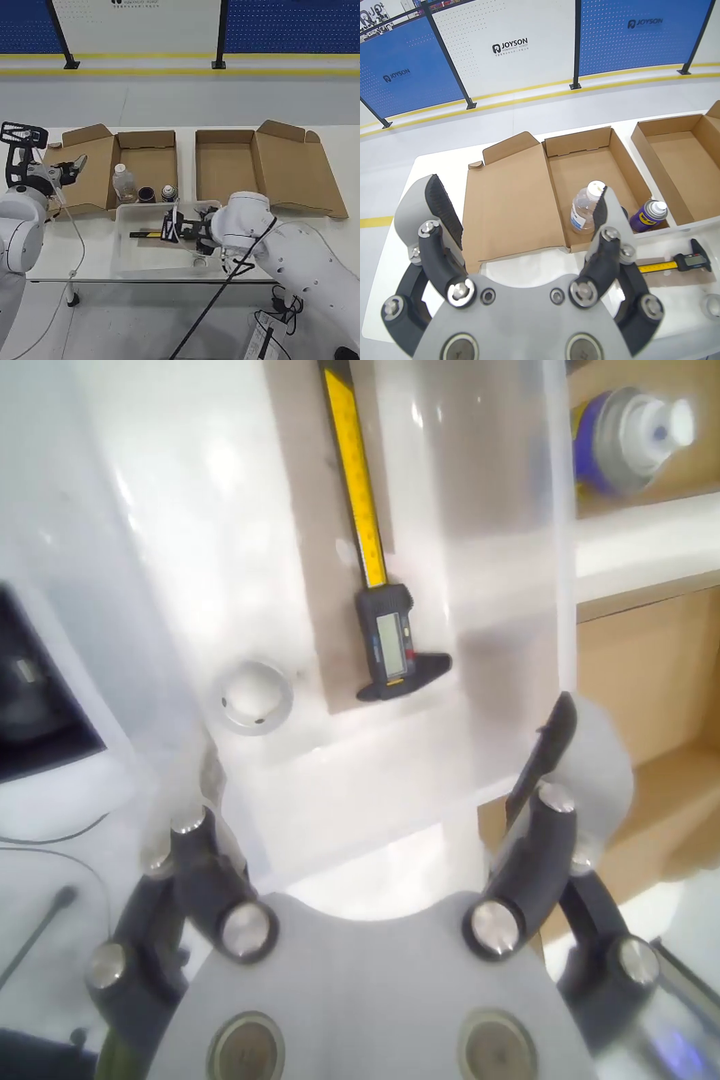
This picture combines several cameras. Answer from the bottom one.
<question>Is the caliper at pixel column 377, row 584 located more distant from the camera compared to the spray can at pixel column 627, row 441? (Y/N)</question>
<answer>Y</answer>
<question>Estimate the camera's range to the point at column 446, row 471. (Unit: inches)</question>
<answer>7.0 in</answer>
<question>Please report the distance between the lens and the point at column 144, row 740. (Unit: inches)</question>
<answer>8.3 in</answer>
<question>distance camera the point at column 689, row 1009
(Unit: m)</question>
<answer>2.304 m</answer>
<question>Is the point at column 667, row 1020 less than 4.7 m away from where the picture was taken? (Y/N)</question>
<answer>Y</answer>
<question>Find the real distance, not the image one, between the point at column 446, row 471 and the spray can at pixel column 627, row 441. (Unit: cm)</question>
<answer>9.4 cm</answer>
